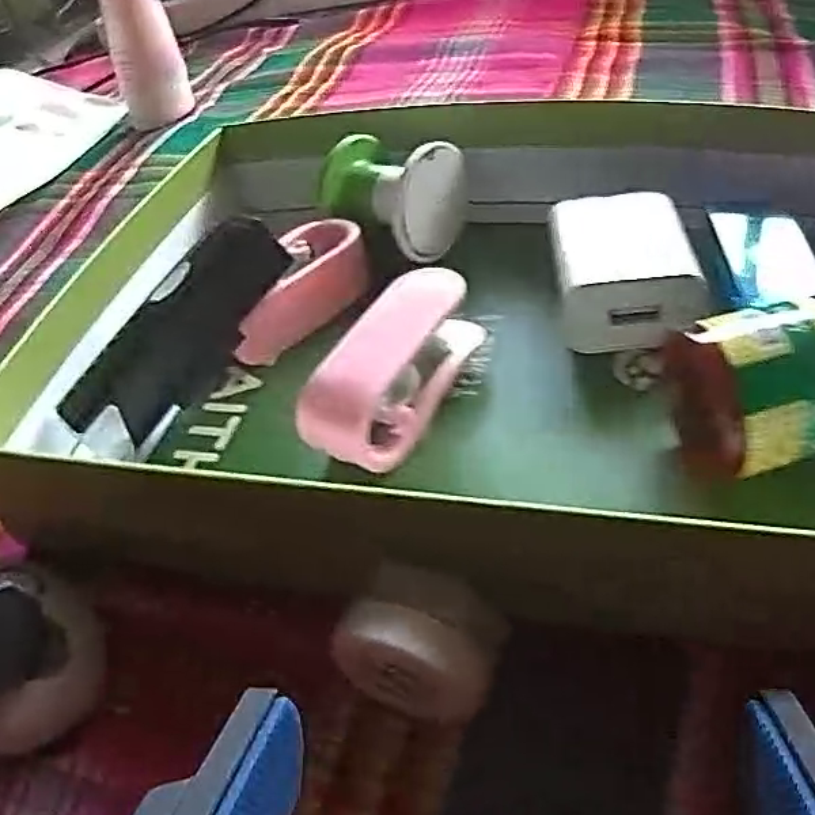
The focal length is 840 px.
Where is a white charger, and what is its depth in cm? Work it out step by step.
Location: (626, 269)
Edges: (556, 283), (702, 265)
Size in pixels = sqrt((702 - 556)^2 + (283 - 265)^2) = 147 px
True size ≈ 3.4 cm
Depth = focal length * true size / size in pixels = 840 * 3.4 / 147 = 19.4 cm
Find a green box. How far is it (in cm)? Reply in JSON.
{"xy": [803, 575], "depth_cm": 12.1}
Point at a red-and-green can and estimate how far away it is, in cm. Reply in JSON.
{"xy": [796, 391], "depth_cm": 14.6}
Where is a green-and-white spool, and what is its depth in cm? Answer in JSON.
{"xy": [402, 188], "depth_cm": 20.4}
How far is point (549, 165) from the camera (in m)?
0.229
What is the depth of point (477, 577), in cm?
14.0
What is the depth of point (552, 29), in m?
0.358
